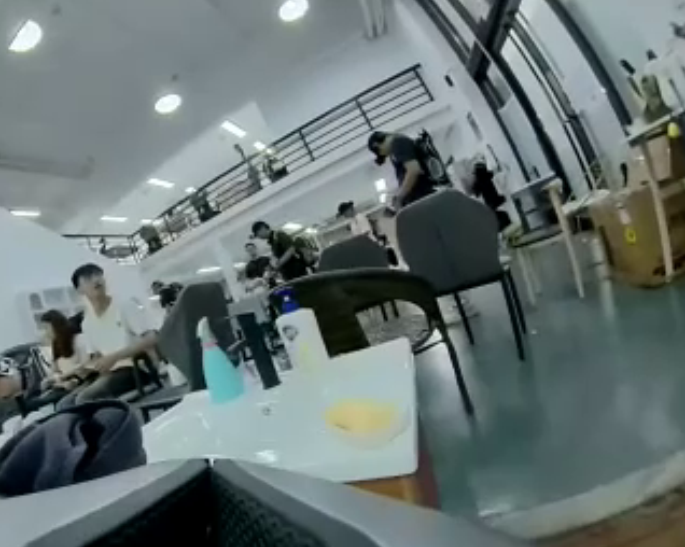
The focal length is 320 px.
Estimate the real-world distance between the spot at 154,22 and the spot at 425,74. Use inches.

183.4 inches or so.

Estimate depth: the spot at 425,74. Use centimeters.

Roughly 581.0 centimeters from the viewpoint.

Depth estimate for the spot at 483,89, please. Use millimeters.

I'd estimate 4750 millimeters.

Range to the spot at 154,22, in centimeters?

Roughly 383.5 centimeters from the viewpoint.

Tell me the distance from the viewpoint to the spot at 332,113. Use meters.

About 6.163 meters from the camera.

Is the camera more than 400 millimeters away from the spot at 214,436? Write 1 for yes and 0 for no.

1

